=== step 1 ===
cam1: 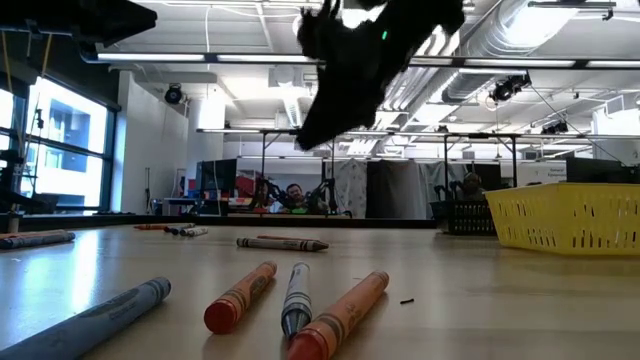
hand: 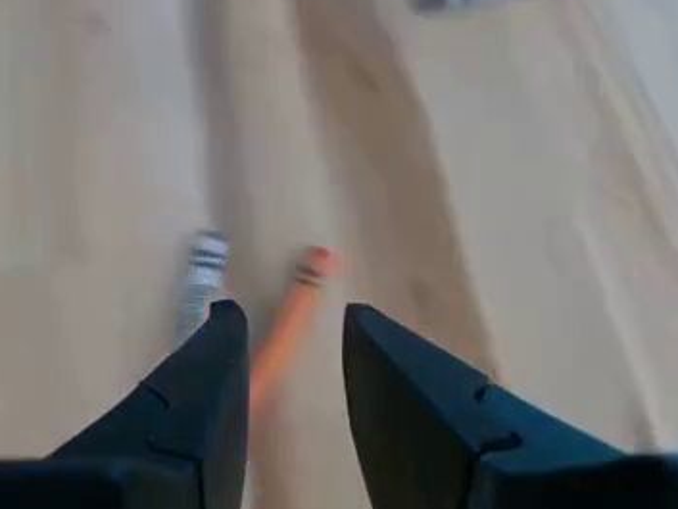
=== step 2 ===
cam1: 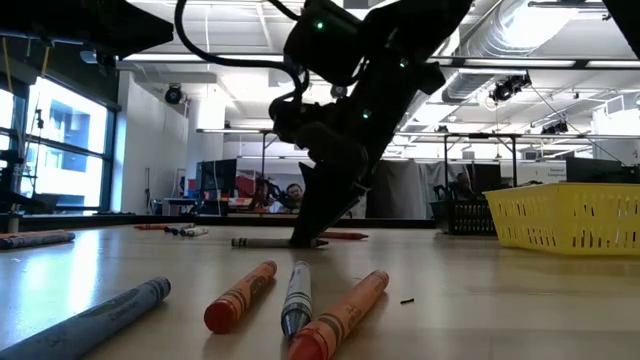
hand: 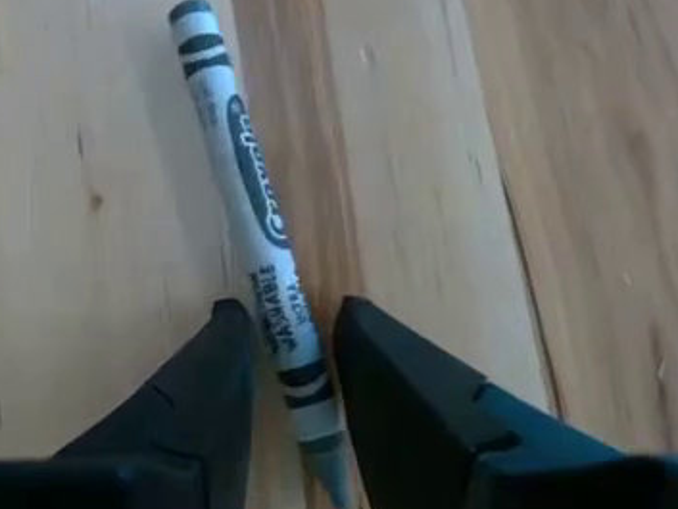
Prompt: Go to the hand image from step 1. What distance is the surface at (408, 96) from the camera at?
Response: Approximately 24.9 centimetres

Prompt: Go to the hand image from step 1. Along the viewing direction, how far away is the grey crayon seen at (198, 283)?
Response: Approximately 21.8 centimetres

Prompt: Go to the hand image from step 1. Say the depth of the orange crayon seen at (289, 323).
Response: Approximately 21.5 centimetres

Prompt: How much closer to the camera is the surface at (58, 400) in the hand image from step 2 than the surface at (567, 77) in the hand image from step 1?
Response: 15.4 centimetres

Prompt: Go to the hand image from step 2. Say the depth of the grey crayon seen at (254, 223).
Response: Approximately 10.5 centimetres

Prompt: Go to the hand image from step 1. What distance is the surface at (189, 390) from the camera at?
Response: Approximately 7.1 centimetres

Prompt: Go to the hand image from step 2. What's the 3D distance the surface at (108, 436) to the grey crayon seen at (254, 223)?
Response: Approximately 5.2 centimetres

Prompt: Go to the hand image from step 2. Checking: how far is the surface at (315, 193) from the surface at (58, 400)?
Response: Approximately 5.8 centimetres

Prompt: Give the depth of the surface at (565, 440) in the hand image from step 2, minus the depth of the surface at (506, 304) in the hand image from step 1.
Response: -16.1 centimetres

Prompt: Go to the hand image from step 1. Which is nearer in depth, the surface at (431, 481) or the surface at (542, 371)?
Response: The surface at (431, 481)

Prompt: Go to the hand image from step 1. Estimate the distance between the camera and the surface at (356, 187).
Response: Approximately 23.6 centimetres

